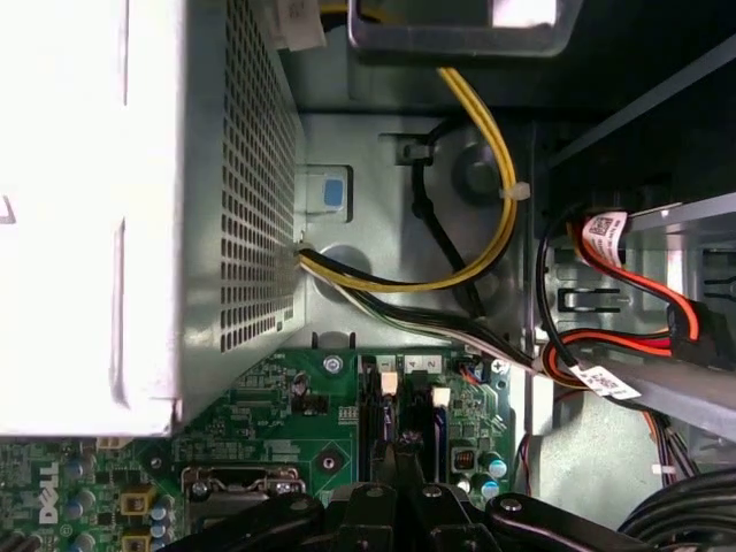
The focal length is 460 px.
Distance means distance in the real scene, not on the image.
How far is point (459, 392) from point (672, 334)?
0.090 meters

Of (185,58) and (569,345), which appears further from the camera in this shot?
(569,345)

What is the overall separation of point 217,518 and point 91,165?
0.181 meters

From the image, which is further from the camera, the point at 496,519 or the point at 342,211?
the point at 342,211

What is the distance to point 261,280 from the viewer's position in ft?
0.370

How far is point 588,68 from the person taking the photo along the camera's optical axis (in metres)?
0.157

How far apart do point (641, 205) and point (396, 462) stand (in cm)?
10.7

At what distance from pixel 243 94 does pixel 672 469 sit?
187 mm

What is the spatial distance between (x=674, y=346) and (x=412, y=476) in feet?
0.276

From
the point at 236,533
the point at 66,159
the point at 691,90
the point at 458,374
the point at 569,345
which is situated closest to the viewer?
the point at 66,159

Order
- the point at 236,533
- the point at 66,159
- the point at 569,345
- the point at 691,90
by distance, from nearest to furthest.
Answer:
the point at 66,159, the point at 236,533, the point at 691,90, the point at 569,345

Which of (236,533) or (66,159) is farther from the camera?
(236,533)

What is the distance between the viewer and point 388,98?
0.634ft

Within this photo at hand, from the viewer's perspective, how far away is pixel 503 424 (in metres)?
0.202

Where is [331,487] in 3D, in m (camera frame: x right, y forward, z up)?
(-0.015, 0.200, -0.090)

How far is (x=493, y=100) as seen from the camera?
0.631 feet

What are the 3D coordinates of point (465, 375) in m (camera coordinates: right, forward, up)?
(0.041, 0.190, -0.039)

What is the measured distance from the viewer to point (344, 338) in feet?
0.685

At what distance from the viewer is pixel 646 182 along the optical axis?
0.448 ft

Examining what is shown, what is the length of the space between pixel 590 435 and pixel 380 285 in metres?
0.135

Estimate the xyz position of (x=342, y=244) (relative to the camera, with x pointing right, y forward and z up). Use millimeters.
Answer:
(-11, 212, 18)

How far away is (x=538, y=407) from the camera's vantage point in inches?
8.18

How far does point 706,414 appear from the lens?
0.342 ft
